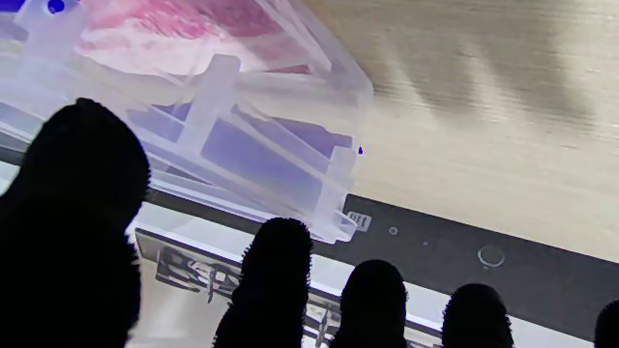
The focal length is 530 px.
Please compare the spot at [265, 198] and the spot at [538, 34] and say which is nearer to the camera.
spot at [538, 34]
Depth reading at the spot at [2, 38] (millimetres)? Just the number.
134
Compare the spot at [550, 285] with the spot at [177, 27]: which one is closer to the camera?
spot at [177, 27]
Is it the spot at [517, 47] or the spot at [396, 233] that's closer to the camera?
spot at [517, 47]
